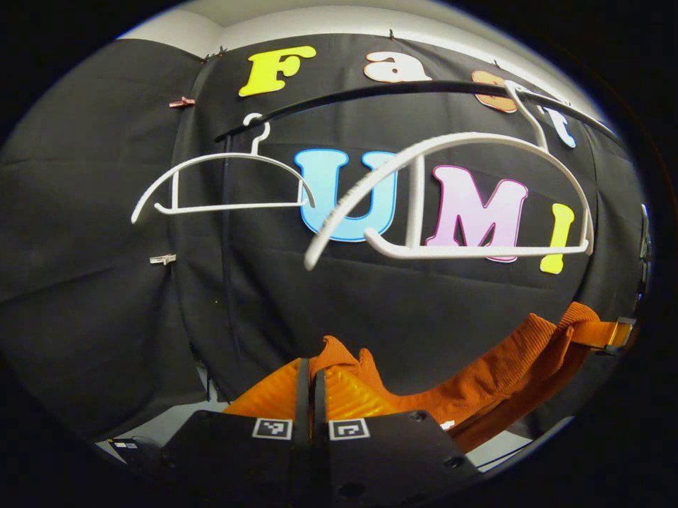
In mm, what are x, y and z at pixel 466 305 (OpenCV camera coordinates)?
(439, 191, 663)

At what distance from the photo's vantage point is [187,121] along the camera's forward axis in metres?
0.610

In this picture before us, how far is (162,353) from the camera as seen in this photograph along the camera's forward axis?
664 mm

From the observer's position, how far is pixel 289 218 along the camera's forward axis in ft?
2.196

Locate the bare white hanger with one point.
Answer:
(460, 190)

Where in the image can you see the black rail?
(396, 87)

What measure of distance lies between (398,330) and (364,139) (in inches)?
28.08

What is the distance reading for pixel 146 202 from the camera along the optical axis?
0.570m

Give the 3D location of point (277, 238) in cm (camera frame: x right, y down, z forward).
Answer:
(-19.4, -5.8, 69.1)

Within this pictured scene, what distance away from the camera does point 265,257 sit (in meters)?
0.709

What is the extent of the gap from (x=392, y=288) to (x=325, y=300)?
220 millimetres

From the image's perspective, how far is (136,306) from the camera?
0.562 meters

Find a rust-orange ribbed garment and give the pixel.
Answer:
(496, 385)

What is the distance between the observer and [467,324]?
682 mm

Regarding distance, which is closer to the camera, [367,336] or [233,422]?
[233,422]

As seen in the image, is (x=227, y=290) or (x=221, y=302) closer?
(x=227, y=290)

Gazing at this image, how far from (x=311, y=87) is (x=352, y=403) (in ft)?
2.923

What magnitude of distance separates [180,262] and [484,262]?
1106 mm

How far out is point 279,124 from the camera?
0.618 m

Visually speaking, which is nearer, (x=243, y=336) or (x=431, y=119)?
(x=431, y=119)
